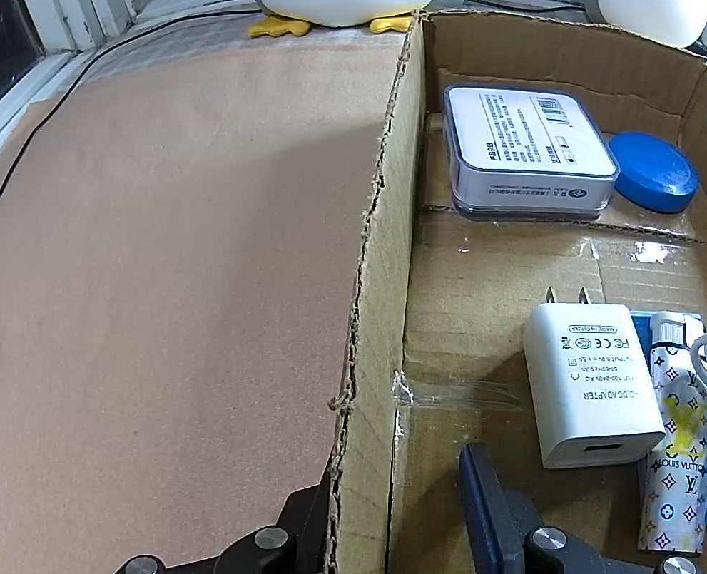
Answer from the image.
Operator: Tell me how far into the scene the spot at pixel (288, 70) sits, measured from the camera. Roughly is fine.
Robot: Around 28 cm
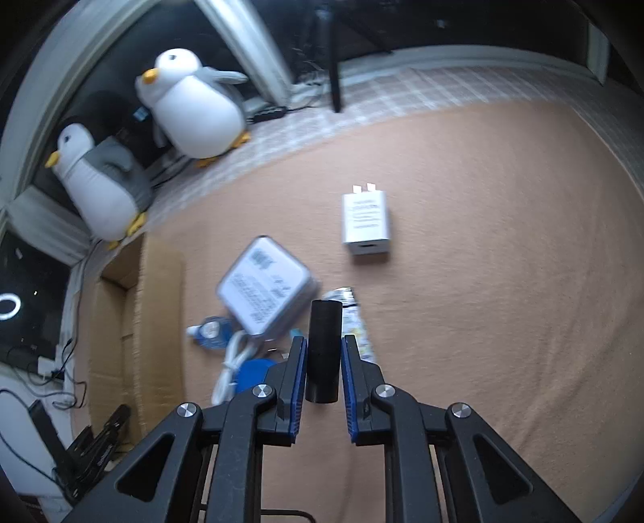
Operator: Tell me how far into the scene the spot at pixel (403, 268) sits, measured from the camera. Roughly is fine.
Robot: Around 19 cm
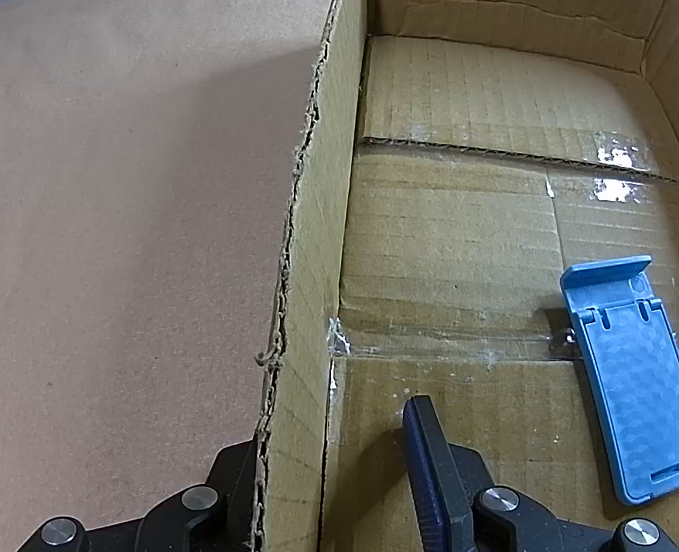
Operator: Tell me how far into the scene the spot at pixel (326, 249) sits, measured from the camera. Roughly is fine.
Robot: Around 13 cm
